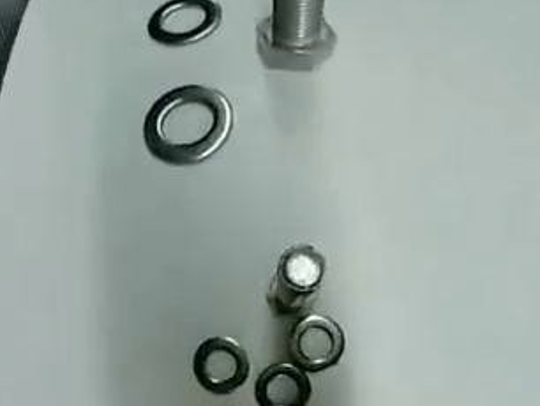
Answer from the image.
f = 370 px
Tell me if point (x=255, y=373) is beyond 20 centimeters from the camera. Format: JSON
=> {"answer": false}
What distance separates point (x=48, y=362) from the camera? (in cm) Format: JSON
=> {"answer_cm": 12.1}
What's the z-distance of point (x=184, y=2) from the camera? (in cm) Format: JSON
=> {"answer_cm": 17.4}
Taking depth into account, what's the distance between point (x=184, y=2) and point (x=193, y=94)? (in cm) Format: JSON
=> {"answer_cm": 6.4}
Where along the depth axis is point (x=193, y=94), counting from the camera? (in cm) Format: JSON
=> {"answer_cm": 15.4}
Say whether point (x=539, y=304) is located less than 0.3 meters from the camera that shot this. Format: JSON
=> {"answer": true}
